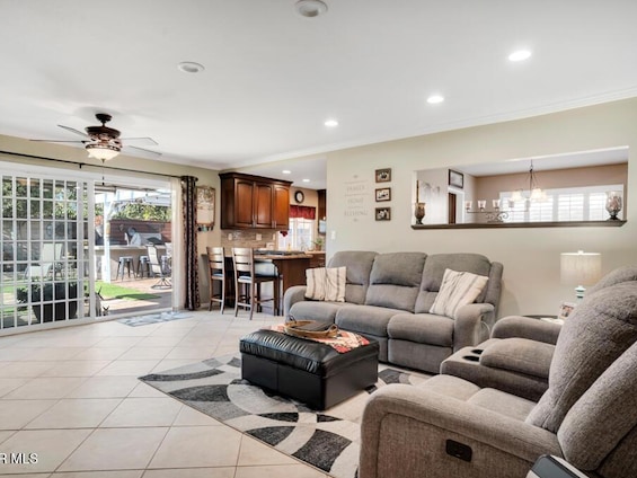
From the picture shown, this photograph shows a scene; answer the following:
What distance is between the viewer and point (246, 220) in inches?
273

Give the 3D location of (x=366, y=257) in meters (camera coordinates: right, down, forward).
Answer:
(0.58, 0.22, 4.55)

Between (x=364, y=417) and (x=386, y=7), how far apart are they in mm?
2083

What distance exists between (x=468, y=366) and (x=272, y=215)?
18.9 ft

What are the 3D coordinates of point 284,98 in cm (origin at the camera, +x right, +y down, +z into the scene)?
(-31, -130, 349)

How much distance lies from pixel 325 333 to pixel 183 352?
1.90 meters

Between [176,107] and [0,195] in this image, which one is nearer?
[176,107]

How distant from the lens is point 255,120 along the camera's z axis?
13.6 ft

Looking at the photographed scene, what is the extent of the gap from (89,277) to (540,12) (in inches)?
229

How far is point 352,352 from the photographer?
9.08 ft

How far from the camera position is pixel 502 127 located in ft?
12.8

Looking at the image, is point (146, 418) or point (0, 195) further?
point (0, 195)

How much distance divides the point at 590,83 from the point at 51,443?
4.65 meters

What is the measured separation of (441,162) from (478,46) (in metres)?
1.86

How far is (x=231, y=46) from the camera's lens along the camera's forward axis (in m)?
2.54

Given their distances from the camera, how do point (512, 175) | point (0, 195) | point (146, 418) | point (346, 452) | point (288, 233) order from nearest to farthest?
1. point (346, 452)
2. point (146, 418)
3. point (0, 195)
4. point (512, 175)
5. point (288, 233)

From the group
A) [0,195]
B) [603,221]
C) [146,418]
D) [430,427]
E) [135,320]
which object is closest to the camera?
[430,427]

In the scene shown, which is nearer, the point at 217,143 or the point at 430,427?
the point at 430,427

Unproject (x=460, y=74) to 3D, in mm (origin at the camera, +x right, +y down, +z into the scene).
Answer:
(1120, -1295, 2988)

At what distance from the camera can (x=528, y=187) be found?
7130 mm

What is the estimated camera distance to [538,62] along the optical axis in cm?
276

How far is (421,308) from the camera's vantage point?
3841 millimetres

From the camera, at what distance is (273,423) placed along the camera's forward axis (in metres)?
2.44
